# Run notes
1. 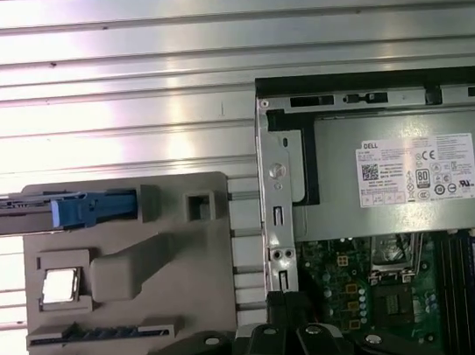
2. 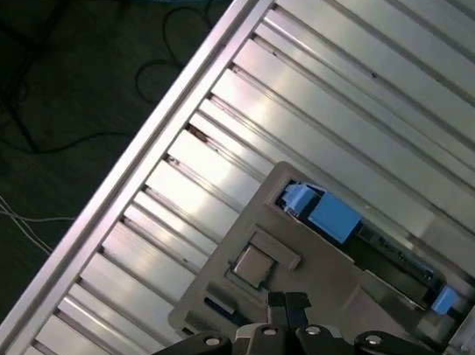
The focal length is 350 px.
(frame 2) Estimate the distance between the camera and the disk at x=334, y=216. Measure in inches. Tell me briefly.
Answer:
It's roughly 8.2 in from the lens.
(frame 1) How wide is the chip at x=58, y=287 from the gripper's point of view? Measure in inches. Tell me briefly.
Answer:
I'd estimate 1.4 in.
